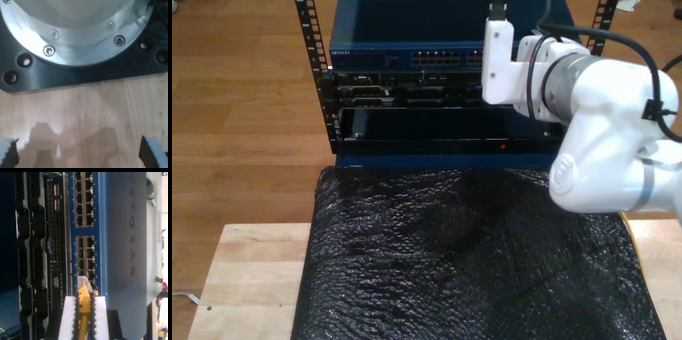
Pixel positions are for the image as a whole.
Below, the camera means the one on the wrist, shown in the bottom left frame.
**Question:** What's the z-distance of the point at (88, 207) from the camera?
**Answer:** Depth: 26.5 cm.

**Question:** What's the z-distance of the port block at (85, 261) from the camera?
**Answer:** Depth: 27.3 cm.

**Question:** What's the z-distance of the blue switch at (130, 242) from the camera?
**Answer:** Depth: 35.3 cm.

